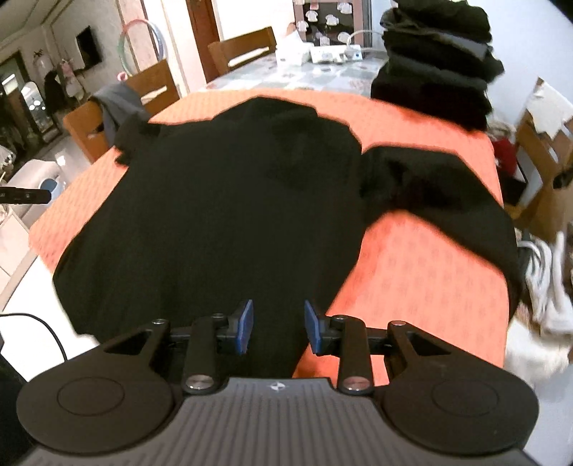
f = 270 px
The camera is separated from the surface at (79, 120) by 58.0 centimetres.
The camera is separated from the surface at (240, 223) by 30.2 centimetres.
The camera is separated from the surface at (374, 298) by 23.7 centimetres.
